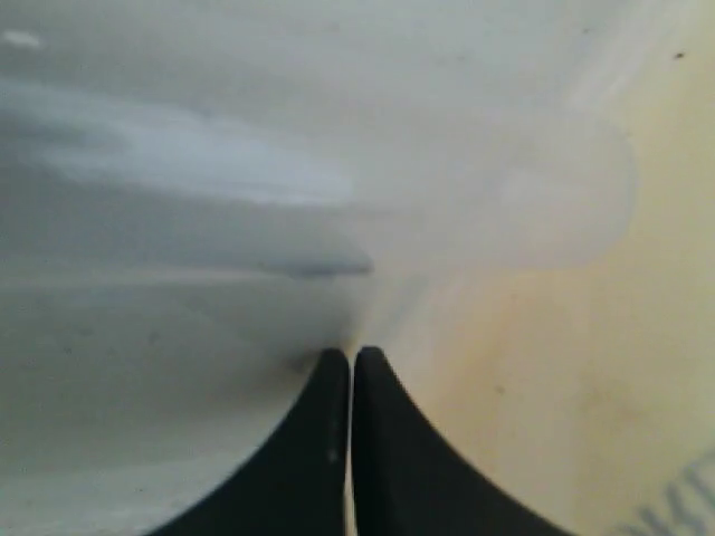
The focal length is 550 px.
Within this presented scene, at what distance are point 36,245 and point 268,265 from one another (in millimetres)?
37

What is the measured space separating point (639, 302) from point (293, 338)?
0.224ft

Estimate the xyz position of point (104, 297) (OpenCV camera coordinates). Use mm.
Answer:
(-41, 8, 91)

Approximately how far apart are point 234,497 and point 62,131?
51 mm

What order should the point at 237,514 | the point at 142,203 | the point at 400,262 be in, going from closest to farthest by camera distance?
the point at 237,514 < the point at 142,203 < the point at 400,262

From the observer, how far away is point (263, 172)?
8.8 centimetres

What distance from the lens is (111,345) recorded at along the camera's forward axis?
9.8 cm

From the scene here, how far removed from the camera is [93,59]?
0.227 feet

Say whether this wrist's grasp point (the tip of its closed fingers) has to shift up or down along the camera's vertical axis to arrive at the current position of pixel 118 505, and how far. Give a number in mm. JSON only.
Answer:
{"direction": "down", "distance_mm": 27}

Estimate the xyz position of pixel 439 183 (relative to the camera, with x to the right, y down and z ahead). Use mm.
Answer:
(16, -12, 105)

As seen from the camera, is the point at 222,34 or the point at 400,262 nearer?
the point at 222,34

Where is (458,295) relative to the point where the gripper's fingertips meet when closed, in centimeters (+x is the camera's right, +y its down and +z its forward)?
(2.4, -2.1, 0.7)

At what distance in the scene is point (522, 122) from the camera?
104 mm

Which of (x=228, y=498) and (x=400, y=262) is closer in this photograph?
(x=228, y=498)

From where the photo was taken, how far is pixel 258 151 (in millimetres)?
86

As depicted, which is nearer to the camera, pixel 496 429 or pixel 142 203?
pixel 142 203

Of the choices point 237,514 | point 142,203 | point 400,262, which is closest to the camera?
point 237,514

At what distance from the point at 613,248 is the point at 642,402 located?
30 millimetres

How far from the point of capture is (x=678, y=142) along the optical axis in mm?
105

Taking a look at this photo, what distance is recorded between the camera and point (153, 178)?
0.269 feet

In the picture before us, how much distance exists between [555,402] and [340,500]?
64mm

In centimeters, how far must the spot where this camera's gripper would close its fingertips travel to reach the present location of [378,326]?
1.5

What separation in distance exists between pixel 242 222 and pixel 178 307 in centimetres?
2.0

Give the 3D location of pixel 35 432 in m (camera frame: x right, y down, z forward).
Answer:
(-0.060, 0.035, 0.103)

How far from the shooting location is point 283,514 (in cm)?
6.2

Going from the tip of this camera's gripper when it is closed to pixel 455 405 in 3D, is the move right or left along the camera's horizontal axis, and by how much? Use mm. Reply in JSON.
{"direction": "right", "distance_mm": 24}

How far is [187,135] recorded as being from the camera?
0.262 ft
